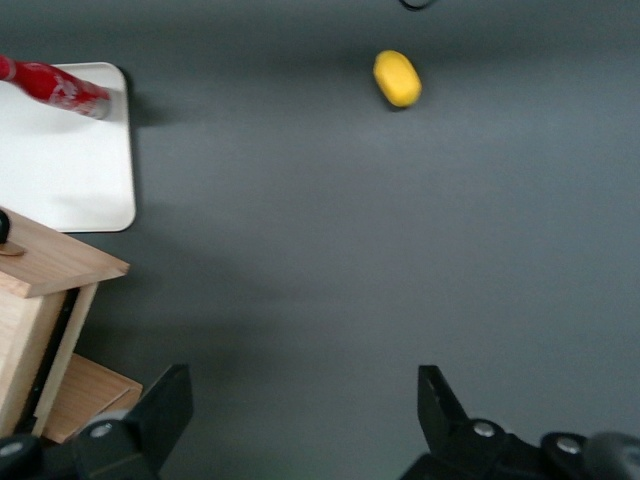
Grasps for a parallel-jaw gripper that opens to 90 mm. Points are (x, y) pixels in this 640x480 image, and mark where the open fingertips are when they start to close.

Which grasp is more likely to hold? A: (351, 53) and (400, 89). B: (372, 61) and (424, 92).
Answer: B

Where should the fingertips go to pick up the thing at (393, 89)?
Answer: [[374, 94], [416, 68]]

